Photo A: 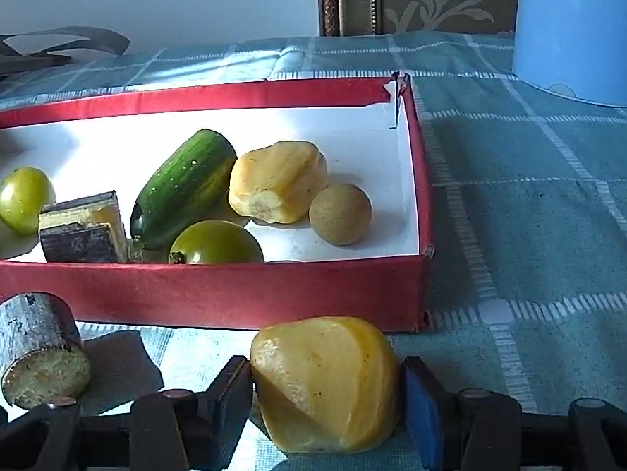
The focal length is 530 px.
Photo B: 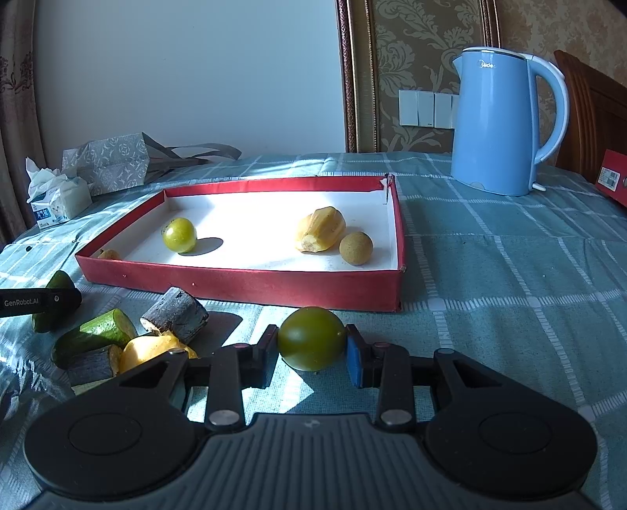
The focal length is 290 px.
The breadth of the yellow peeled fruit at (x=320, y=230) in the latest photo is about 5 cm.
